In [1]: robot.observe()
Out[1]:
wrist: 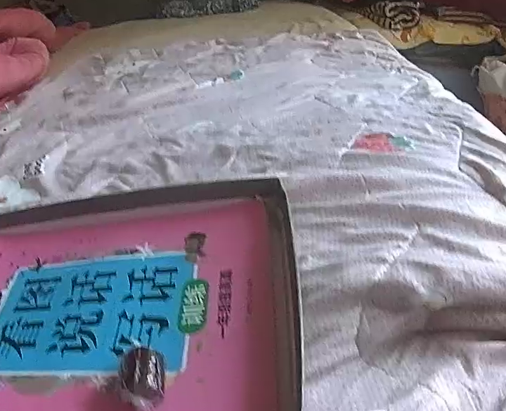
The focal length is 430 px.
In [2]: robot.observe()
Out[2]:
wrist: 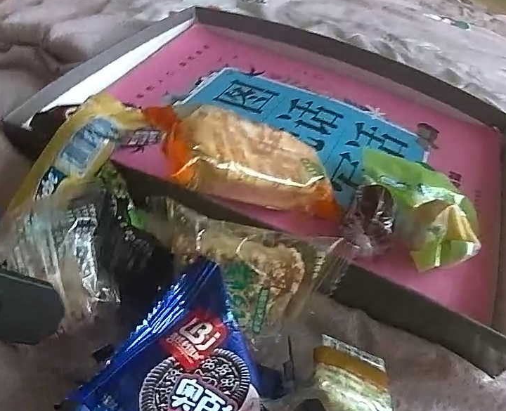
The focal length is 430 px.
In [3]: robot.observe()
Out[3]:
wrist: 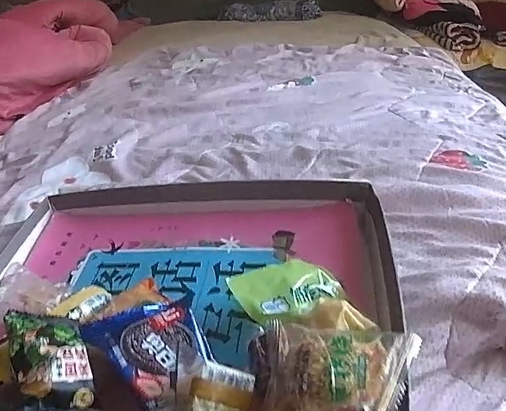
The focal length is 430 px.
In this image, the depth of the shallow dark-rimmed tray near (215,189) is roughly 374mm.
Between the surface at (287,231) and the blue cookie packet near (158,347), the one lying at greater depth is the surface at (287,231).
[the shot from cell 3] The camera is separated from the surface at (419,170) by 437mm.
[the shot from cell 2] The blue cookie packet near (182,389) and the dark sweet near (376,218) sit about 120mm from each other.
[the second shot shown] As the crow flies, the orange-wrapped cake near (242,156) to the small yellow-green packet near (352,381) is 101mm.
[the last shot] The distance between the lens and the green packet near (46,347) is 198mm.
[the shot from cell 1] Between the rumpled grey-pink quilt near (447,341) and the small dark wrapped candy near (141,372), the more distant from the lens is the rumpled grey-pink quilt.
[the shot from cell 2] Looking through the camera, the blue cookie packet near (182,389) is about 127mm away.
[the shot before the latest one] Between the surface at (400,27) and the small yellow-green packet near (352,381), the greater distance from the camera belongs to the surface at (400,27).
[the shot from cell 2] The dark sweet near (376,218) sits 198mm from the camera.
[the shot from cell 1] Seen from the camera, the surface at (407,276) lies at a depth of 272mm.
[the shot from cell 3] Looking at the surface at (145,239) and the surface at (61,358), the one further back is the surface at (145,239).
